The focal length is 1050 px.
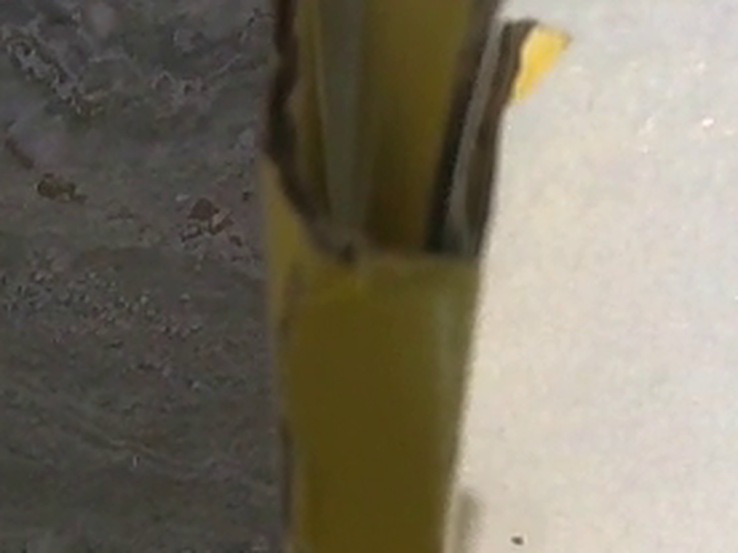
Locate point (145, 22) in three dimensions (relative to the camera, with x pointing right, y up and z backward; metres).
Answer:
(-0.051, 0.057, -0.244)

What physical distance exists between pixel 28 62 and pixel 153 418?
9.5 centimetres

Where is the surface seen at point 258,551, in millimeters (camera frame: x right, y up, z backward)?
(-20, -49, -184)

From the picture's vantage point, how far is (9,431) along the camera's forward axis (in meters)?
0.202

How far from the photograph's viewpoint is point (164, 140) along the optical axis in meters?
0.229

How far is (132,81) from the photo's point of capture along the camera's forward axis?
9.33 inches

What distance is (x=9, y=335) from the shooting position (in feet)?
0.696

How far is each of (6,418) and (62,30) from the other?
0.310ft

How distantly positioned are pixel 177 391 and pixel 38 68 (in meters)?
0.090

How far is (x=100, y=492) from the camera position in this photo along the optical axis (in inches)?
7.62

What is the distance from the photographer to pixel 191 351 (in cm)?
20.4

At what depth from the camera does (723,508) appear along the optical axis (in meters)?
0.164

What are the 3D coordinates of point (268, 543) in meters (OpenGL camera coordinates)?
(-0.018, -0.048, -0.185)

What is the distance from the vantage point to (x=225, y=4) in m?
0.243

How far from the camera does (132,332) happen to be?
208mm

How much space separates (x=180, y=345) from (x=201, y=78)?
64 mm
